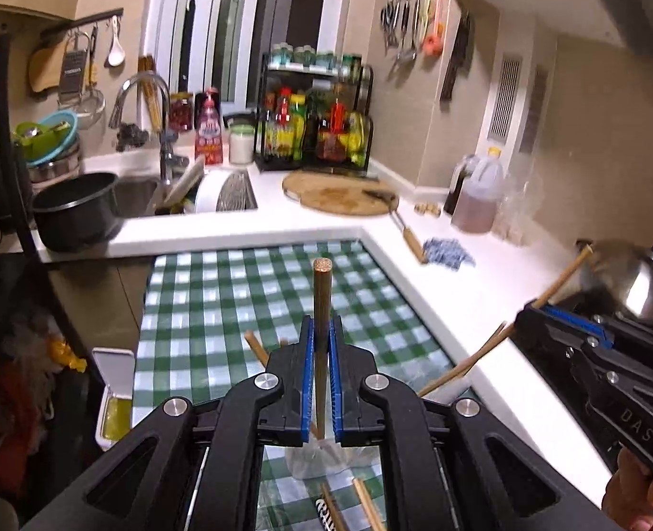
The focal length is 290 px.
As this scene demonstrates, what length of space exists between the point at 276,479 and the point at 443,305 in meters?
0.38

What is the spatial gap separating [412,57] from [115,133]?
108.5cm

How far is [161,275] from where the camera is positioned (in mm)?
529

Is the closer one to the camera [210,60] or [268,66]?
[268,66]

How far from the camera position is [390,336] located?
0.49 m

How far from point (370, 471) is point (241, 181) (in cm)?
77.3

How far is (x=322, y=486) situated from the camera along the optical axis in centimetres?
26.6

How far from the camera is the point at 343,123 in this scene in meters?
0.96

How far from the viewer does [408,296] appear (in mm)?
543

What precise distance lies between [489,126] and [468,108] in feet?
0.31

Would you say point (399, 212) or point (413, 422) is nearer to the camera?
point (413, 422)

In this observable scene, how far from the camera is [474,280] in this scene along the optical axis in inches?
22.13

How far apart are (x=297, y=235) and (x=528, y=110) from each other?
0.77 meters

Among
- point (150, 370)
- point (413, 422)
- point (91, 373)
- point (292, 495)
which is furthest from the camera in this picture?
point (91, 373)

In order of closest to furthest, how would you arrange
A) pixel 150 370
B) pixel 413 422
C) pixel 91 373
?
pixel 413 422, pixel 150 370, pixel 91 373

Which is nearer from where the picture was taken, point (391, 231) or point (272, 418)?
point (272, 418)

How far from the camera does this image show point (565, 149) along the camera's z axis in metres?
0.62

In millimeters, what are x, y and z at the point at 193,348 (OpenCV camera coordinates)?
(-205, 130, 408)

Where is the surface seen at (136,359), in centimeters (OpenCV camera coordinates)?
(-28.9, 14.9, 36.5)

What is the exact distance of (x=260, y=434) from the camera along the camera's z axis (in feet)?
0.22

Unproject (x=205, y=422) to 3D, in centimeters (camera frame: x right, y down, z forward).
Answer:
(-3.4, 4.5, 6.9)

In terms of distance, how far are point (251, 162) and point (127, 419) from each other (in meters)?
0.99

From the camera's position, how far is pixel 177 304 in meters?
0.47
